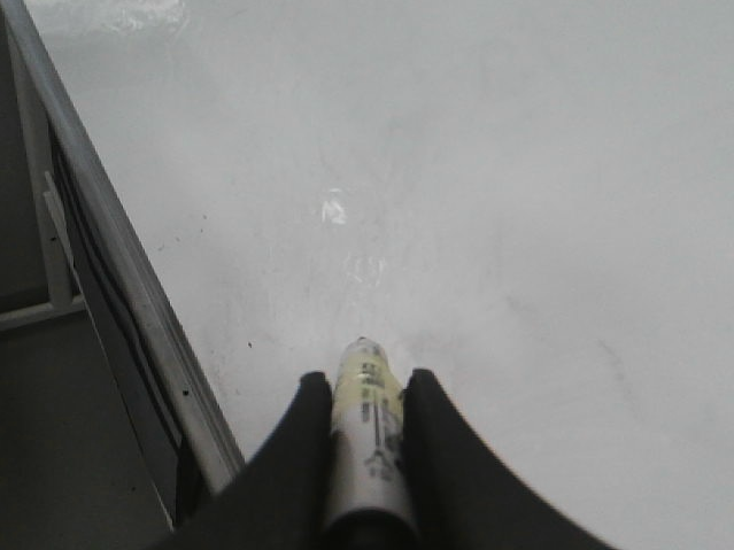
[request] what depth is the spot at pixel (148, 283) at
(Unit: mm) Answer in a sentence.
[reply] The depth is 313 millimetres.
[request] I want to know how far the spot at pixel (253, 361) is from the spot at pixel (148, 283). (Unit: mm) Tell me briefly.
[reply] Straight line: 85 millimetres.
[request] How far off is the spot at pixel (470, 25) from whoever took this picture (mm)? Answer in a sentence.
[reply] It's 276 millimetres away.
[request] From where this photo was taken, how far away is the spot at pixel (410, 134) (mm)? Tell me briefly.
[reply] 273 millimetres, roughly.
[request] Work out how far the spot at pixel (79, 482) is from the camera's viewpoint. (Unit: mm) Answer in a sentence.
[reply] Its depth is about 1057 millimetres.
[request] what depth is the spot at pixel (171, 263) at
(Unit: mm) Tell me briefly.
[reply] Somewhere near 313 millimetres.
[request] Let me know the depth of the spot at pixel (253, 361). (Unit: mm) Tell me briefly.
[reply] About 273 millimetres from the camera.
